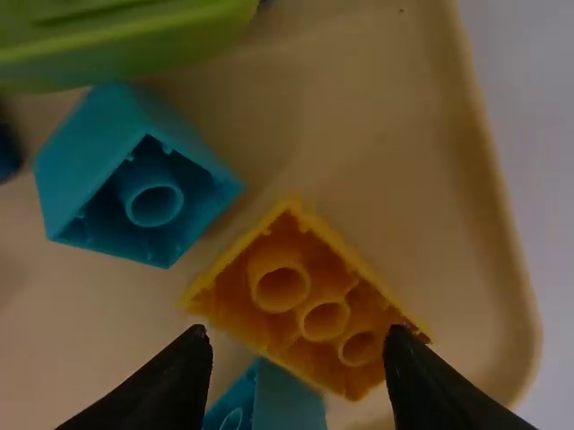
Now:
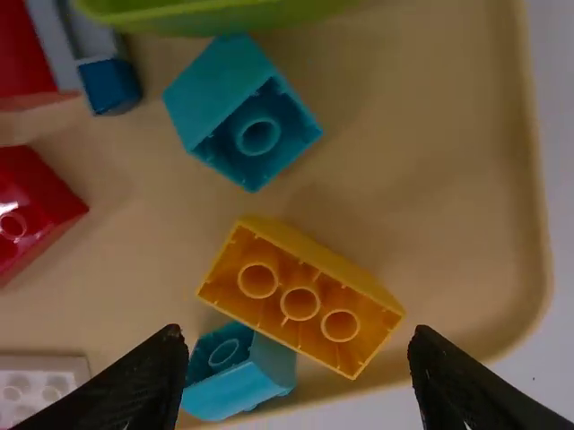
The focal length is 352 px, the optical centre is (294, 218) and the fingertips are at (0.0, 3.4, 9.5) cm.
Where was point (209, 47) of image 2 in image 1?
[82, 101]
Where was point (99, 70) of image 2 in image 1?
out of view
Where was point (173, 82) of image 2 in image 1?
[39, 151]
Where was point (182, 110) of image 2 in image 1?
[48, 186]
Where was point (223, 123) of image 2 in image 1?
[94, 198]
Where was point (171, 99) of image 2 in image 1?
[38, 172]
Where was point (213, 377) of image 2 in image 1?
out of view
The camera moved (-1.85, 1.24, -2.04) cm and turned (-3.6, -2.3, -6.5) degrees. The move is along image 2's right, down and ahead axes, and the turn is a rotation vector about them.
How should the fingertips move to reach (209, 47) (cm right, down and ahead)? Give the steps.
Same point in image 1: (82, 101)
Lens distortion: small
Corrected for the turn = (82, 101) rotated by (3.6, 2.3, 6.5) degrees = (112, 56)
Shift in x = 112 - 209 = -97 px
Pixels from centre = 112 - 294 = -182 px
Depth = (focal length · move right - pixels from centre · move ahead) / shift = (352 · (-1.85) - (-182) · (-2.04)) / (-97) = (-651.2 - 371.28) / (-97) = -1022.48 / (-97) = 10.5 cm
Right of the camera = (x - centre x) · depth / focal length = (209 - 294) · 10.5 / 352 = -2.5 cm
Down from the camera = (y - centre y) · depth / focal length = (47 - 218) · 10.5 / 352 = -5.1 cm
From the fingertips = (right, down, depth) - fingertips = (-2.5, -5.1, 10.5) - (0.0, 3.4, 9.5) = (-2.5, -8.5, 1.0) cm
Between the fingers? no
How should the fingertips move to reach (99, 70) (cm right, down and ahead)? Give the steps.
Same point in image 1: out of view, so can't triangulate
Estimated depth ≈ 10.5 cm
Right of the camera = (x - centre x) · depth / focal length = (99 - 294) · 10.5 / 352 = -5.8 cm
Down from the camera = (y - centre y) · depth / focal length = (70 - 218) · 10.5 / 352 = -4.4 cm
From the fingertips = (right, down, depth) - fingertips = (-5.8, -4.4, 10.5) - (0.0, 3.4, 9.5) = (-5.8, -7.8, 1.0) cm
Between the fingers? no
